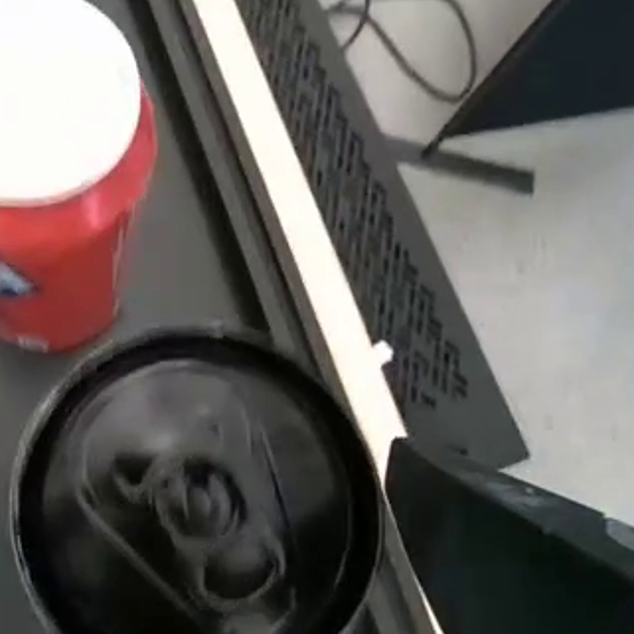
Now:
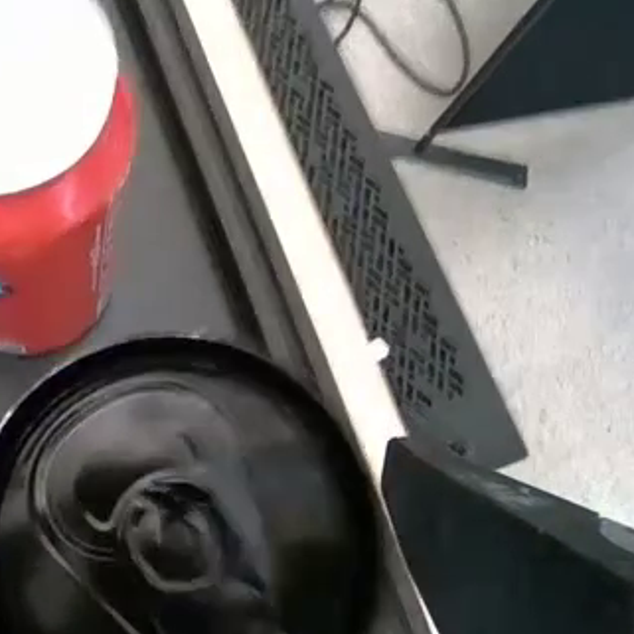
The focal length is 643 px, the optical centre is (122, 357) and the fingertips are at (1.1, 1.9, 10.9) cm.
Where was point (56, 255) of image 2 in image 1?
[81, 259]
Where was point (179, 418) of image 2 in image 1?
[200, 404]
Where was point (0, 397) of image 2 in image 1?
[22, 390]
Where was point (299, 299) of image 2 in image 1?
[303, 299]
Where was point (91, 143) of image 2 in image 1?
[118, 158]
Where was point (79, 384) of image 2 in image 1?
[109, 371]
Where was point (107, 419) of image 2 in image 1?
[137, 403]
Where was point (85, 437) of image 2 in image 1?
[118, 417]
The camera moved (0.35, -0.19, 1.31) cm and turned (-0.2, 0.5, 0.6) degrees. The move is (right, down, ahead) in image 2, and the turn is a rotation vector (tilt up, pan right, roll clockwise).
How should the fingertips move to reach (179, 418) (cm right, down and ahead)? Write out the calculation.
In image 1: (200, 404)
Lens distortion: small
Corrected for the turn = (200, 404) rotated by (0.2, -0.5, -0.6) degrees = (195, 401)
Disparity in y = 401 − 418 = -17 px
Pixels from centre = 401 − 357 = 44 px
Depth = (focal length × move down − pixels from centre × move ahead) / disparity = (643 × (-0.19) − 44 × 1.31) / (-17) = (-122.17 − 57.64) / (-17) = -179.81 / (-17) = 10.6 cm
Right of the camera = (x − centre x) × depth / focal length = (179 − 122) × 10.6 / 643 = 0.9 cm
Down from the camera = (y − centre y) × depth / focal length = (418 − 357) × 10.6 / 643 = 1.0 cm
Offset = (right, down, depth) − fingertips = (0.9, 1.0, 10.6) − (1.1, 1.9, 10.9) = (-0.2, -0.9, -0.3) cm
If I closed now, would that point be between the fingertips? yes
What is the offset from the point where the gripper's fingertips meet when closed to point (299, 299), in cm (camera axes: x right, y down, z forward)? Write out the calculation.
In image 1: (303, 299)
Lens distortion: small
Corrected for the turn = (303, 299) rotated by (0.2, -0.5, -0.6) degrees = (296, 295)
Disparity in y = 295 − 299 = -4 px, too small to triangulate
Depth by eye ≈ 24.0 cm
Right of the camera = (x − centre x) × depth / focal length = (299 − 122) × 24.0 / 643 = 6.6 cm
Down from the camera = (y − centre y) × depth / focal length = (299 − 357) × 24.0 / 643 = -2.2 cm
Offset = (right, down, depth) − fingertips = (6.6, -2.2, 24.0) − (1.1, 1.9, 10.9) = (5.5, -4.1, 13.1) cm
If I closed now, would that point be between the fingertips? no
